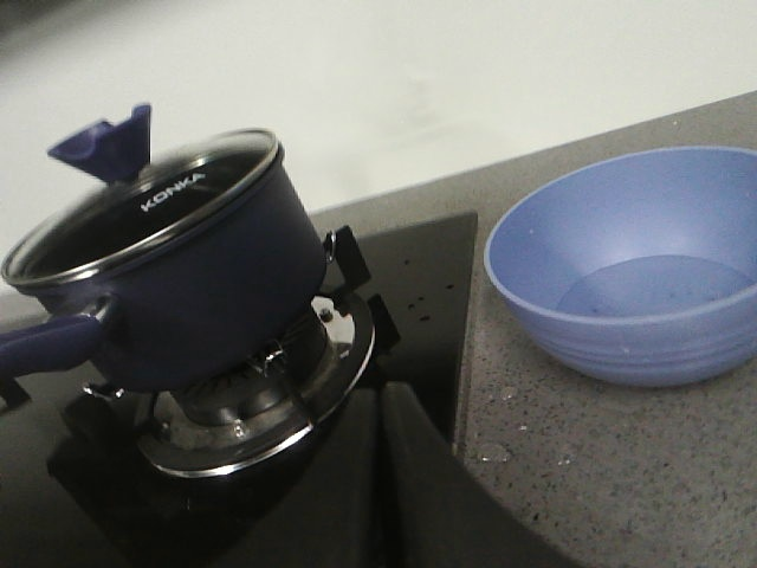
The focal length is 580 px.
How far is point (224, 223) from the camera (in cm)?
29.2
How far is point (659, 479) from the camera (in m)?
0.25
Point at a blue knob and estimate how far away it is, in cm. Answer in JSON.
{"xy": [109, 150], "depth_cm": 31.2}
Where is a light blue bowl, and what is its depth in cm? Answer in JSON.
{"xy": [621, 265], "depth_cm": 35.1}
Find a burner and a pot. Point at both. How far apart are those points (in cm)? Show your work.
Burner: pixel (217, 426), depth: about 36.9 cm
Pot: pixel (187, 260), depth: about 28.6 cm
Offset across the image: about 10.4 cm
Depth offset = 36.9 - 28.6 = 8.3 cm
Straight-line distance = sqrt(offset across the image^2 + depth offset^2) = sqrt(10.4^2 + 8.3^2) = 13.3 cm
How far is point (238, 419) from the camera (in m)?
0.36
